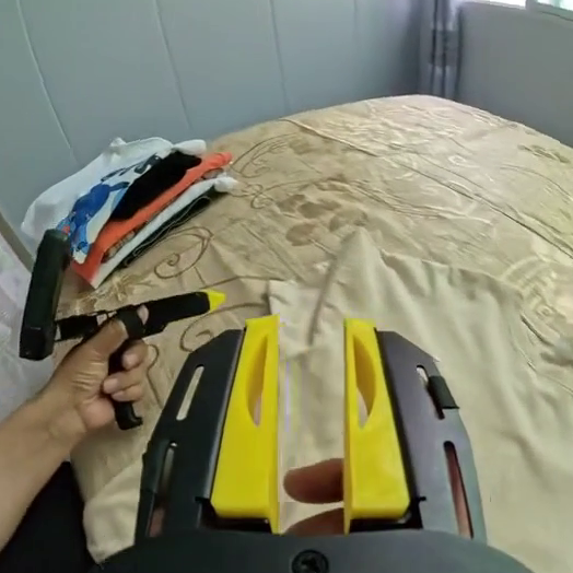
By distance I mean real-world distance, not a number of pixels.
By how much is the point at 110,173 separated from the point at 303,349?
2.336ft

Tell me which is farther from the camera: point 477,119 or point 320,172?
point 477,119

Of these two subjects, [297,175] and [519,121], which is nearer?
[297,175]

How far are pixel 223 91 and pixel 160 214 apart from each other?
3.694 feet

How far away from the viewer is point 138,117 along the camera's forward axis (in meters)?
1.334

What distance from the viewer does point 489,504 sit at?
0.262 metres

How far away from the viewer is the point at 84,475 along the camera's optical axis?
36.7cm

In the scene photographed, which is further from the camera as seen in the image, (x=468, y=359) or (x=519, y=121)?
(x=519, y=121)

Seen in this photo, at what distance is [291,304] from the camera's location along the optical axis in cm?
55.6

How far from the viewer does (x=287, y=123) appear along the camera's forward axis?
1.290 metres

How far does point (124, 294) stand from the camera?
641 mm

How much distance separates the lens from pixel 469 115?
135.7 centimetres

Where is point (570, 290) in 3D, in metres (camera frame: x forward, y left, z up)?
(0.479, -0.604, 0.020)

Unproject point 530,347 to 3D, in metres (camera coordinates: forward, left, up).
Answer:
(0.408, -0.416, -0.088)

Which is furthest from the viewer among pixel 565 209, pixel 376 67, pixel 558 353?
pixel 376 67

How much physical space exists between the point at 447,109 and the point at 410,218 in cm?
123.5

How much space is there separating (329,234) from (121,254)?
50.6 centimetres

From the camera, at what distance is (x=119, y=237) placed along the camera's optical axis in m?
0.687

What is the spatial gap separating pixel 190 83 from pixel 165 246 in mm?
1137

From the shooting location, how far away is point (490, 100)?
1.617m

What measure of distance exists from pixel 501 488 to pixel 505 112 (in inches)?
89.32

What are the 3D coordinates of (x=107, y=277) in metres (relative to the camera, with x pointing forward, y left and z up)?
(0.711, 0.451, 0.037)

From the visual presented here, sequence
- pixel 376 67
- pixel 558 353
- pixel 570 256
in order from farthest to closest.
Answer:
1. pixel 376 67
2. pixel 570 256
3. pixel 558 353
